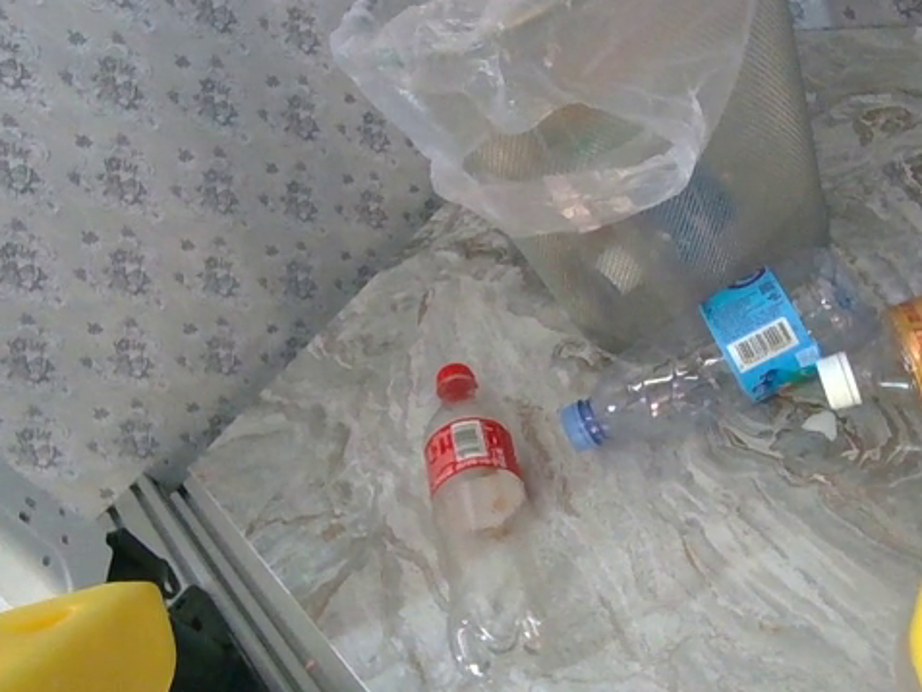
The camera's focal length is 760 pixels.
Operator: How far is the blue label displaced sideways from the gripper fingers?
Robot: 13.0 centimetres to the right.
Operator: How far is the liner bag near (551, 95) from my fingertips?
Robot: 28.7 centimetres.
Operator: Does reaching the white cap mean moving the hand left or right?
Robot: Right.
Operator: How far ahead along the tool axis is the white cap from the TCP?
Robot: 29.4 centimetres.
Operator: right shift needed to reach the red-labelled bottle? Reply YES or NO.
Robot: NO.
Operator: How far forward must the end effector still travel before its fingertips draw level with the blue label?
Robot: 32.4 centimetres.
